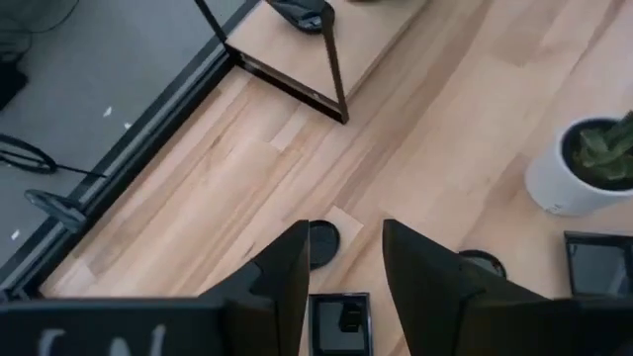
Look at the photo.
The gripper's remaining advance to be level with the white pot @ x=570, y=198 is 0.16 m.
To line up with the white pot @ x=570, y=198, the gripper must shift right.
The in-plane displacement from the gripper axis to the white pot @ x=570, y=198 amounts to 0.21 m right and 0.06 m down.
